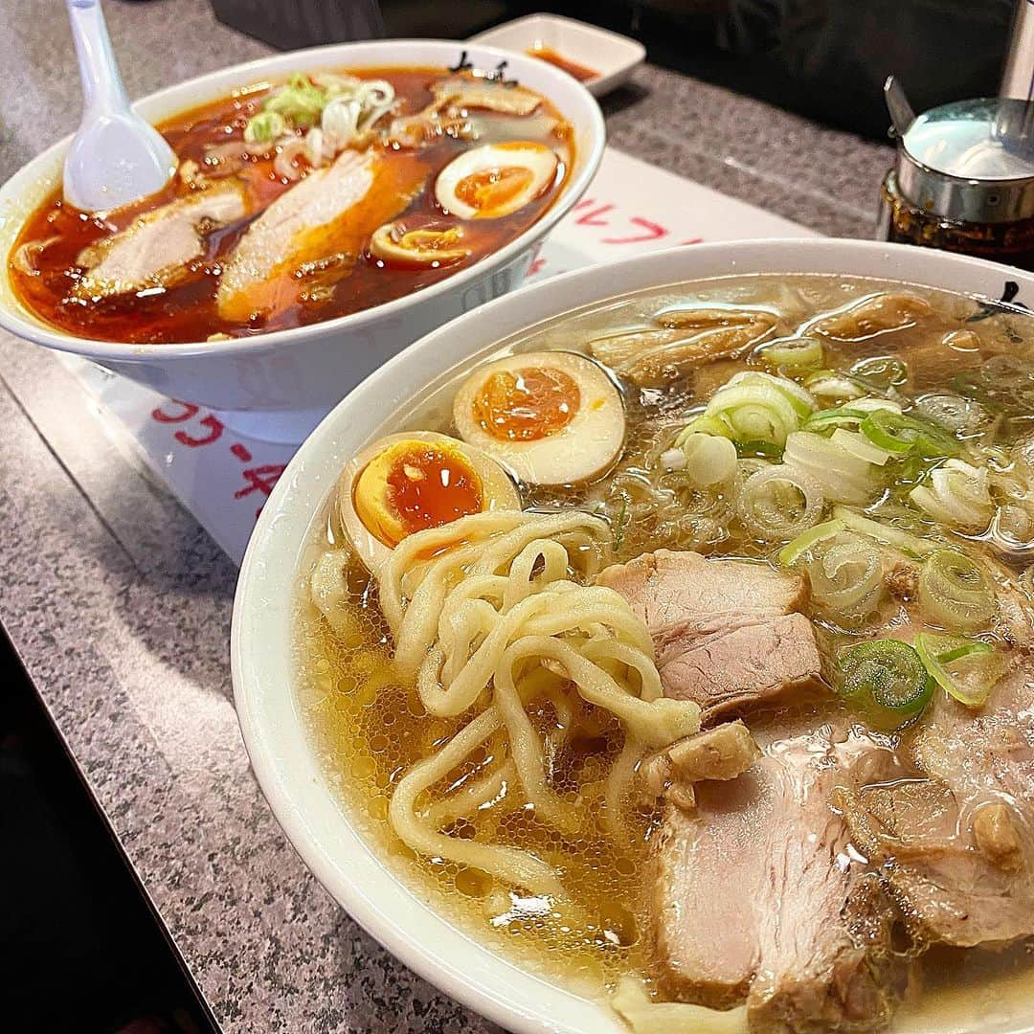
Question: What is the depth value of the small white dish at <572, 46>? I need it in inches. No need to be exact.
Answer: about 28 inches

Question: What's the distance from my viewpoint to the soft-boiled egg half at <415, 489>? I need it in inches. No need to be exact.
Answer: about 15 inches

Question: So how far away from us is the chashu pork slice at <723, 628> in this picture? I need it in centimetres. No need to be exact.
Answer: about 35 centimetres

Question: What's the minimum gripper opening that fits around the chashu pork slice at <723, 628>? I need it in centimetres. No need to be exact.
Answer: about 4 centimetres

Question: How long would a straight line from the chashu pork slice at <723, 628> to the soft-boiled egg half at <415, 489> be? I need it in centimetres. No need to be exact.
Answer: about 9 centimetres

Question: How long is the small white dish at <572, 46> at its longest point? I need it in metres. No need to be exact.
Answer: about 0.08 metres

